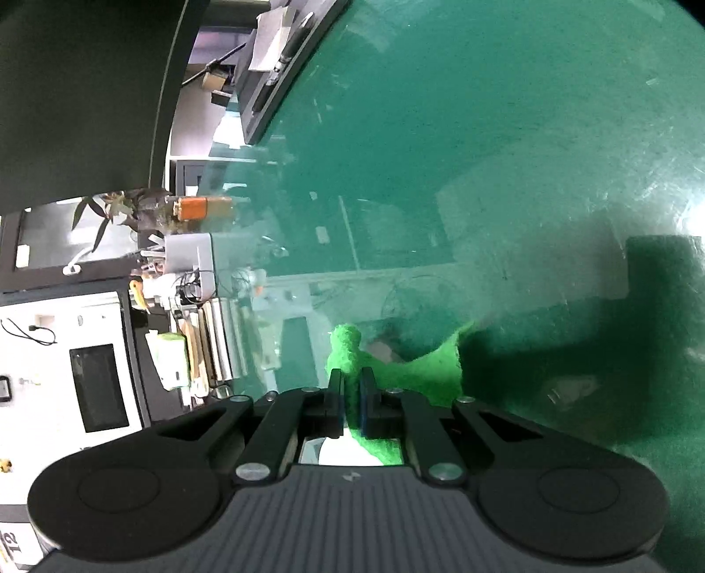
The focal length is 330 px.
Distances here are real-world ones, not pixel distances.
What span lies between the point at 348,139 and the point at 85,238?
1.270 meters

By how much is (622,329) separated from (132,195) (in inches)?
30.98

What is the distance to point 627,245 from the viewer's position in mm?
88

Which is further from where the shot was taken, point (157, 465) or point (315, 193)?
point (315, 193)

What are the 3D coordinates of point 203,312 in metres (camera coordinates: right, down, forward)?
(-0.268, 0.024, 0.560)

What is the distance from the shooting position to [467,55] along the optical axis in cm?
12.7

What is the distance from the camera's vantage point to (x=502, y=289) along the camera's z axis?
138mm

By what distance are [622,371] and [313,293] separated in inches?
9.19

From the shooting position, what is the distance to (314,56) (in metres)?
0.236

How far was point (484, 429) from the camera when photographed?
0.070m

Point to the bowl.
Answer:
(344,454)

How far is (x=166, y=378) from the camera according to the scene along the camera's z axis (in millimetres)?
546

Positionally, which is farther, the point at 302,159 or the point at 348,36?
the point at 302,159

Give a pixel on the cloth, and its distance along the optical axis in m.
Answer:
[423,375], 0.136 m

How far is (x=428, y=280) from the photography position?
174mm

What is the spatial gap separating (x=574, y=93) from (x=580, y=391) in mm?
124

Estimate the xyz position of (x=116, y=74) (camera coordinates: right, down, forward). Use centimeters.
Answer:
(-23.4, -22.6, 20.6)

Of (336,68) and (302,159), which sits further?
(302,159)

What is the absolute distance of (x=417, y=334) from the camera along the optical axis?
0.186 m
